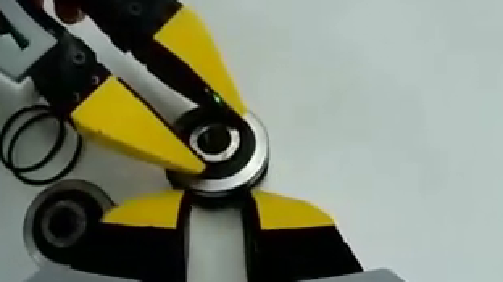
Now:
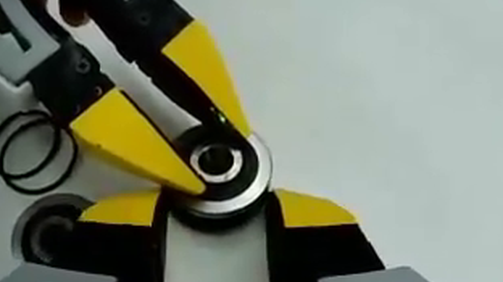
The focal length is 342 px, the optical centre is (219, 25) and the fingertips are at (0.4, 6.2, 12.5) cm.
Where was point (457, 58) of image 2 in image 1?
[447, 32]
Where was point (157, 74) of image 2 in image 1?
[151, 61]
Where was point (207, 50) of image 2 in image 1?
[198, 35]
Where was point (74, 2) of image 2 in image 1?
out of view
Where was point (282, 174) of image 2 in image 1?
[277, 153]
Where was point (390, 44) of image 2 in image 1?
[380, 20]
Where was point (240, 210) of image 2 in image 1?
[239, 187]
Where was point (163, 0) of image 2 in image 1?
out of view
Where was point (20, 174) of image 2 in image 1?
[28, 167]
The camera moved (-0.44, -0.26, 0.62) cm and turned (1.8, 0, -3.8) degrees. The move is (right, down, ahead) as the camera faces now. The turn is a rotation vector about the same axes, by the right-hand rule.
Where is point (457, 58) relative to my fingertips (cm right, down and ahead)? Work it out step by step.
Same point in image 1: (447, 32)
Lens distortion: too large to triangulate
Estimated depth: about 18.0 cm
Right of the camera: about 15.2 cm
Down from the camera: about 2.2 cm
From the fingertips = (right, down, depth) - fingertips = (15.2, 2.2, 18.0) - (0.4, 6.2, 12.5) = (14.8, -4.0, 5.5) cm
If I closed now, would that point be between the fingertips? no
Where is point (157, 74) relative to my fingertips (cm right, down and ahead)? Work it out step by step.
Same point in image 1: (151, 61)
Lens distortion: small
Corrected for the turn = (151, 61) rotated by (-1.8, 0, 3.8) degrees = (148, 67)
Disparity in x = 148 - 157 = -9 px, too small to triangulate
Estimated depth: about 13.4 cm
Right of the camera = (x - centre x) * depth / focal length = (157 - 219) * 13.4 / 342 = -2.4 cm
Down from the camera = (y - centre y) * depth / focal length = (74 - 25) * 13.4 / 342 = 1.9 cm
From the fingertips = (right, down, depth) - fingertips = (-2.4, 1.9, 13.4) - (0.4, 6.2, 12.5) = (-2.8, -4.3, 0.9) cm
If I closed now, would that point be between the fingertips? no
